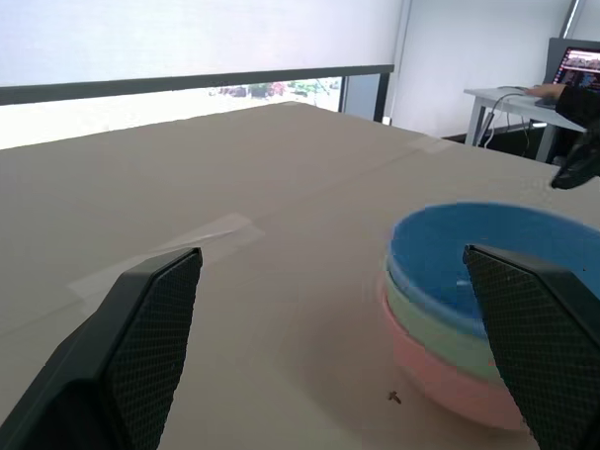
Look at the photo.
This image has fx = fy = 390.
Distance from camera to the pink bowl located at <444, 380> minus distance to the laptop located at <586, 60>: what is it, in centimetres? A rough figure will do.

-119 cm.

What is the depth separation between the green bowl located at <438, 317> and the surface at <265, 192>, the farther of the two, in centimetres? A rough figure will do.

30 cm.

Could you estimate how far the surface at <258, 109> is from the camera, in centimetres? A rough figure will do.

89 cm.

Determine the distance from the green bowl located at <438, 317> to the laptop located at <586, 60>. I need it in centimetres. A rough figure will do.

167 cm.

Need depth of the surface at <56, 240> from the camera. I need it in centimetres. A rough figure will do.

37 cm.

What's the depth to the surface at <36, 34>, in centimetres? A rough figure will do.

66 cm.

